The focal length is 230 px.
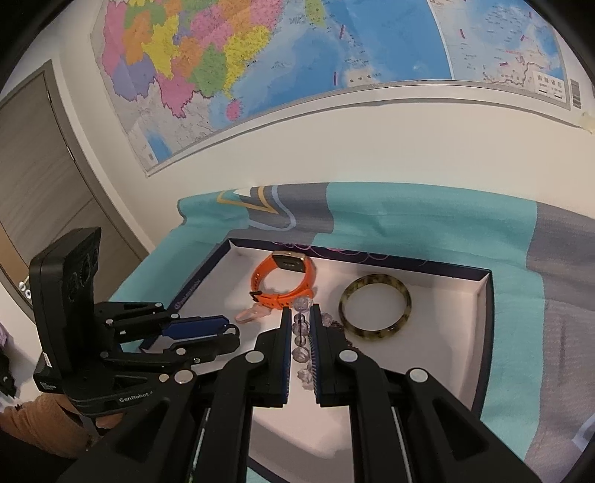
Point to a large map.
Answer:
(298, 66)

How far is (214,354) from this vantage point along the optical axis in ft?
0.50

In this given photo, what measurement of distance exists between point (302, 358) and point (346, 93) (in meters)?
0.24

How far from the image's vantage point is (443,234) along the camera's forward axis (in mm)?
211

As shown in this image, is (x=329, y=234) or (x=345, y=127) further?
(x=329, y=234)

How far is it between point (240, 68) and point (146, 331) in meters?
0.32

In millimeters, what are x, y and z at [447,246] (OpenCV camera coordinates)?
(162, -12, 211)

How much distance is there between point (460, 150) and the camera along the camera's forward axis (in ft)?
0.53

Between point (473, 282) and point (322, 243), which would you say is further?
point (322, 243)

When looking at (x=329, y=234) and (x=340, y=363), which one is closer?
(x=340, y=363)

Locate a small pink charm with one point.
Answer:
(252, 315)

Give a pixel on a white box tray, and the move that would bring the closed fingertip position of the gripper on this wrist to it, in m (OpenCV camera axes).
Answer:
(472, 353), offset (0.126, 0.034, -0.010)

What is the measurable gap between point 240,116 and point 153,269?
327 mm

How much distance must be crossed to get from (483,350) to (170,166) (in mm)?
636

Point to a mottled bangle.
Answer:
[376,312]

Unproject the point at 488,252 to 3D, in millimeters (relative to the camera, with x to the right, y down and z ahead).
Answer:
(203, -5, 182)

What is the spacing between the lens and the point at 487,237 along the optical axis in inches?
7.04

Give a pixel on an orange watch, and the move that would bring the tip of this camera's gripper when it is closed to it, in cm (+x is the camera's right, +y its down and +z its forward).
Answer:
[286,276], offset (-1.4, -1.5, 11.5)

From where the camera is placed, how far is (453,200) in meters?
0.19

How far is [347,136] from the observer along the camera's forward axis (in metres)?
0.23

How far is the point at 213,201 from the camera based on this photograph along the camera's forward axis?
42.4 centimetres

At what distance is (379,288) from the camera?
193 mm

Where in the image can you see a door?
(33, 178)
